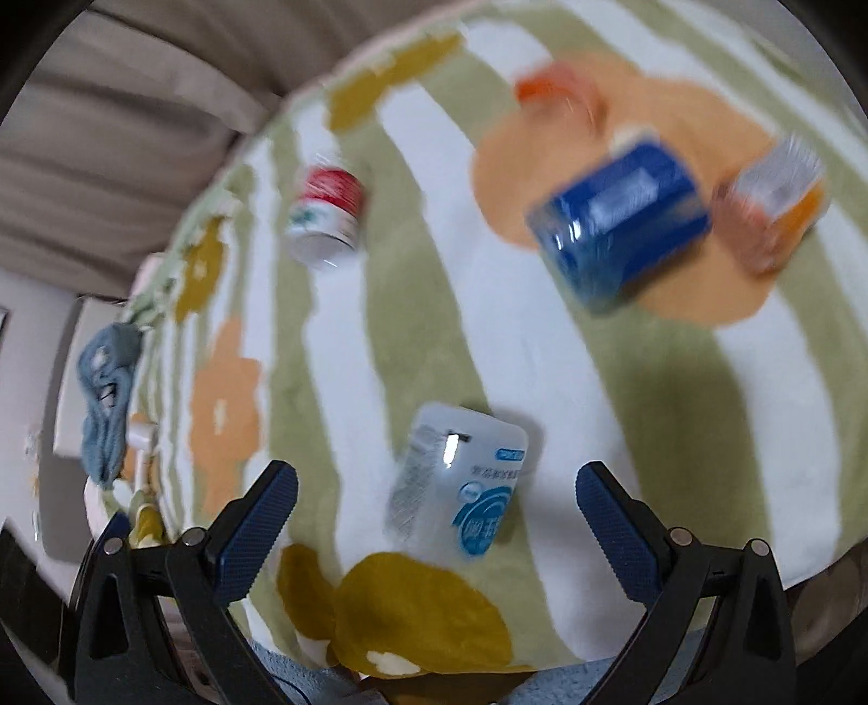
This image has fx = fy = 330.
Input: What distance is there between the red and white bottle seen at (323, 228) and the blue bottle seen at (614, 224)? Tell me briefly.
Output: Approximately 23.9 centimeters.
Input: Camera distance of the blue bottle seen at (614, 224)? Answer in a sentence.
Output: I'd say 11.8 centimeters.
